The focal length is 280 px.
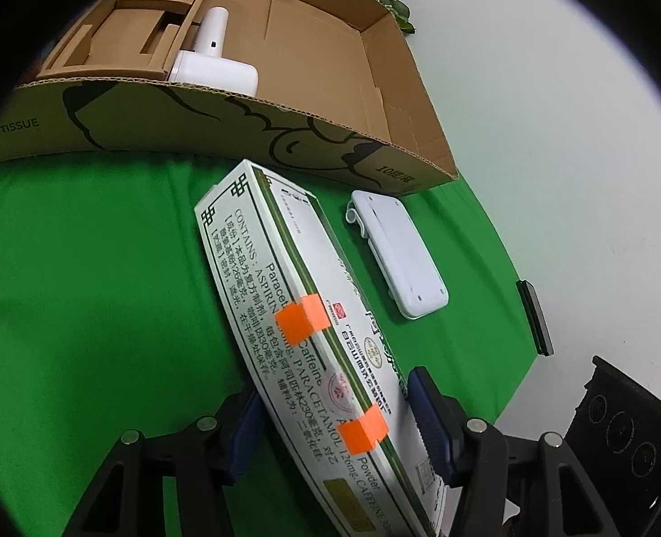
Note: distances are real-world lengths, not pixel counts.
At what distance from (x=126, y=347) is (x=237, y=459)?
0.233ft

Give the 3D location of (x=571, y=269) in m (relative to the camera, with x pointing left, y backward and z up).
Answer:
(-0.514, -0.423, 0.014)

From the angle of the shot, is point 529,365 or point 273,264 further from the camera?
point 529,365

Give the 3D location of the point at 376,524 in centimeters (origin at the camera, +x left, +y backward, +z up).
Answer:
(-1.7, -7.0, -9.6)

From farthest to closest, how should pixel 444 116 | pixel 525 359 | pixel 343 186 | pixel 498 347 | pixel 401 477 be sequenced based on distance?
pixel 444 116
pixel 525 359
pixel 498 347
pixel 343 186
pixel 401 477

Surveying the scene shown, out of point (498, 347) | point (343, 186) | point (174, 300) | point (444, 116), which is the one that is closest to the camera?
point (174, 300)

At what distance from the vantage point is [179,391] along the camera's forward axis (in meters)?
0.097

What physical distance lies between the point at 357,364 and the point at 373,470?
3.9cm

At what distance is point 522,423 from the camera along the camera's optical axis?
0.472 meters

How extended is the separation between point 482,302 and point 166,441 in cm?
34.3

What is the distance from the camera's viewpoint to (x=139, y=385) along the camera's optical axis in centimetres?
8.8

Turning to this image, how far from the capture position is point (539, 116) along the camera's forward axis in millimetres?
448

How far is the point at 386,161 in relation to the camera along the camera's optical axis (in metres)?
0.205

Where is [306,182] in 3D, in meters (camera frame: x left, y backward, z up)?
(0.019, -0.212, 0.069)

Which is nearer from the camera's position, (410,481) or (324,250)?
(410,481)

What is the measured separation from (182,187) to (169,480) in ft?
0.497

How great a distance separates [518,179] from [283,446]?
0.687 metres

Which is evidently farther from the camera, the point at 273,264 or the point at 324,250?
the point at 324,250

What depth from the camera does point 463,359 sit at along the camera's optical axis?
226 millimetres

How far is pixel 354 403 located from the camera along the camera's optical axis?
0.081 m

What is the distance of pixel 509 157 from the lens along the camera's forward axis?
530 mm

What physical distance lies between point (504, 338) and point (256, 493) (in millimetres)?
344

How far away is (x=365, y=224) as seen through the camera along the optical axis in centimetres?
19.9
